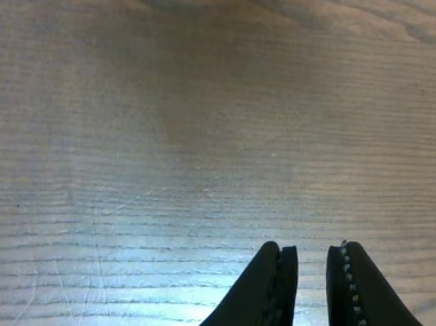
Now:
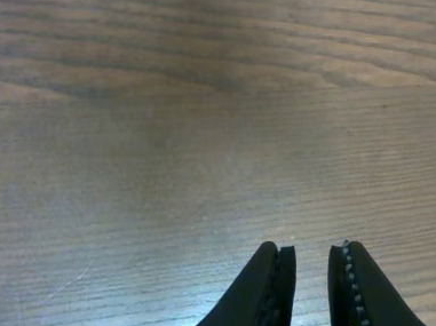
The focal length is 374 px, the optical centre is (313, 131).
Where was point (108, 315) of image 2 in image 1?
[171, 233]
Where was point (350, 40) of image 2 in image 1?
out of view
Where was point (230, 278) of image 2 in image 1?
[290, 218]
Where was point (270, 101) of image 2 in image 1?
[350, 45]
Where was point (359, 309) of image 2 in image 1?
on the gripper
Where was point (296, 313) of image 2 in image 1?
hidden
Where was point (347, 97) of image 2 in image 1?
[426, 54]
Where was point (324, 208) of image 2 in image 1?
[388, 164]
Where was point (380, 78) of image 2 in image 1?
out of view
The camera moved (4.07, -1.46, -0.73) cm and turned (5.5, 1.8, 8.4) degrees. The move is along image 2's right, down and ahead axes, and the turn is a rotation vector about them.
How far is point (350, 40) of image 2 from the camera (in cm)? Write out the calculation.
Match in image 1: out of view, so can't triangulate
Depth ≈ 29.3 cm
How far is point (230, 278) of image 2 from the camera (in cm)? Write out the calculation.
Match in image 1: (290, 218)
Lens distortion: small
Corrected for the turn = (290, 218) rotated by (-5.5, -1.8, -8.4) degrees = (293, 260)
Parallax in x = 293 − 230 = 63 px
Pixels from centre = 293 − 313 = -20 px
Depth = (focal length × move right − pixels from centre × move ahead) / parallax = (374 × 4.07 − (-20) × (-0.73)) / 63 = (1522.18 − 14.6) / 63 = 1507.58 / 63 = 23.9 cm
